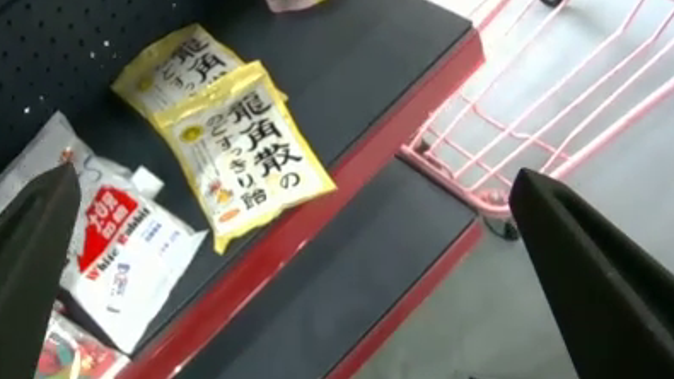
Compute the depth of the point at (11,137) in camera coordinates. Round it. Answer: about 60 centimeters
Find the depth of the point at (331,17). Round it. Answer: about 69 centimeters
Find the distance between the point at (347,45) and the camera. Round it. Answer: about 67 centimeters
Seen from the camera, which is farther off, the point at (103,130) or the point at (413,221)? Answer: the point at (413,221)
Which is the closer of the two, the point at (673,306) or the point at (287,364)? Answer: the point at (673,306)
